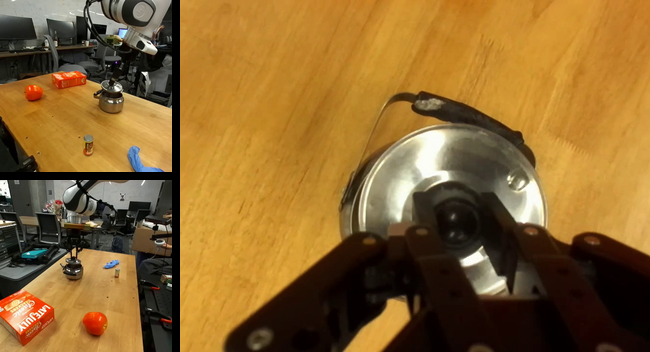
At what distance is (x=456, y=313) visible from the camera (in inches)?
3.14

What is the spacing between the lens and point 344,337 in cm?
10.3

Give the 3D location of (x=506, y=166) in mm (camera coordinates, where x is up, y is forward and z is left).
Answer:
(5, 183, -46)

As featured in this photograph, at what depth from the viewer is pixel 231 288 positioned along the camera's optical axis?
0.28m

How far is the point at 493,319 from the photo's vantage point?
88mm

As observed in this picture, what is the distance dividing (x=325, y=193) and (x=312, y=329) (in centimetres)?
21.1

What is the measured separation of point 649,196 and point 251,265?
338 mm

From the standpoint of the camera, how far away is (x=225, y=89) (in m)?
0.28

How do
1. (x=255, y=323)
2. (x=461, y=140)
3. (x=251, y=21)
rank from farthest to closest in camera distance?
(x=251, y=21) → (x=461, y=140) → (x=255, y=323)

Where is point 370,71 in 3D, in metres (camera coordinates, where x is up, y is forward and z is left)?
(0.086, 0.293, 0.037)

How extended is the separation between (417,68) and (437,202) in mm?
160

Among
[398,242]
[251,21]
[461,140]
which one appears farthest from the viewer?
[251,21]

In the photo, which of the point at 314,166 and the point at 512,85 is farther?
the point at 512,85

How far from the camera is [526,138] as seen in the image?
1.012ft

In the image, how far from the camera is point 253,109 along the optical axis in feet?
0.92

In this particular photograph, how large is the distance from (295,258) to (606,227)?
0.26 metres

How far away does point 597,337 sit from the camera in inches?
2.93

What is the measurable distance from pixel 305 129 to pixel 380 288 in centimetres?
19.9

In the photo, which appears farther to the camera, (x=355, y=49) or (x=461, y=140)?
(x=355, y=49)

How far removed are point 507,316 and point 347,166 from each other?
0.22 meters

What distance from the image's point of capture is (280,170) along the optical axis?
0.928ft

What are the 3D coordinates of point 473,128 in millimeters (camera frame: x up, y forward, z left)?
(24, 183, -29)

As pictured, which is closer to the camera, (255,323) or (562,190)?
(255,323)
